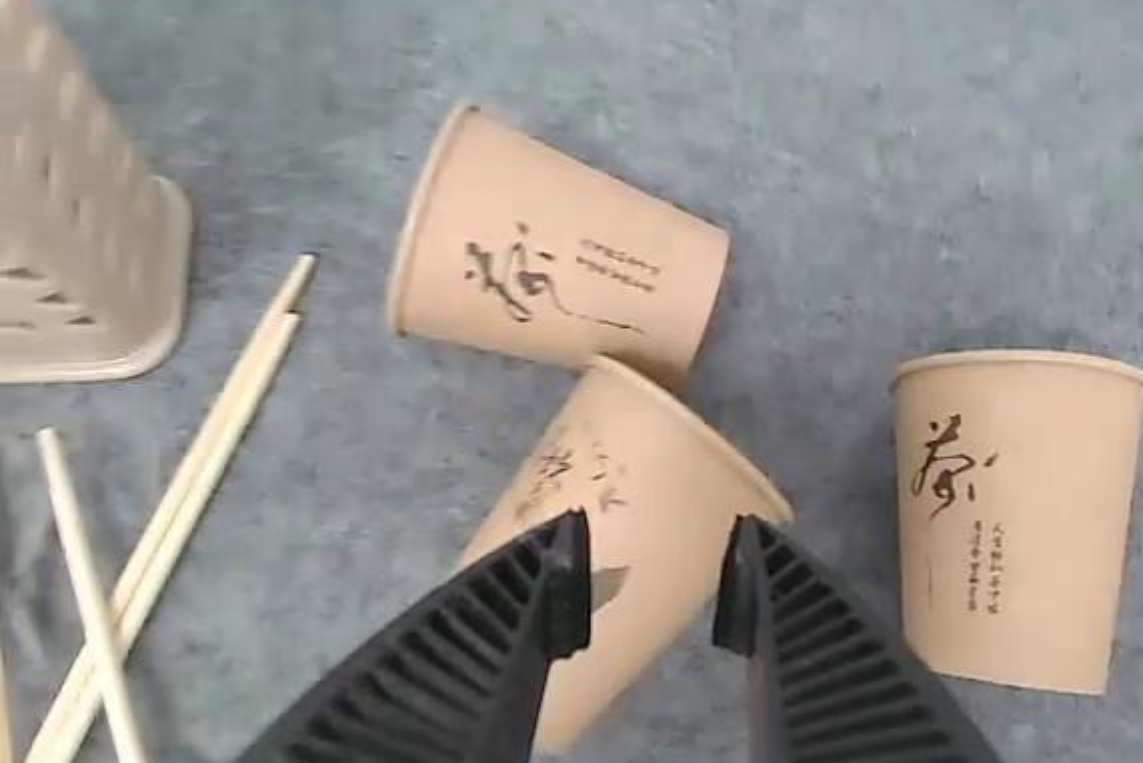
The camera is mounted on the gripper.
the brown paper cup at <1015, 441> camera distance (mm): 243
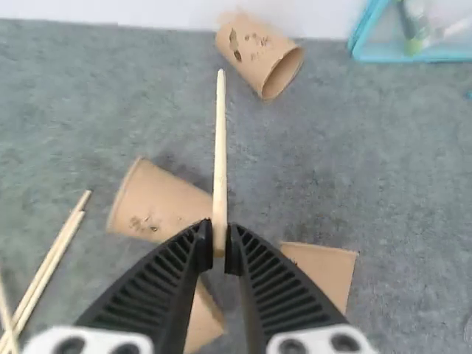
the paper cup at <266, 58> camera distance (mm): 352
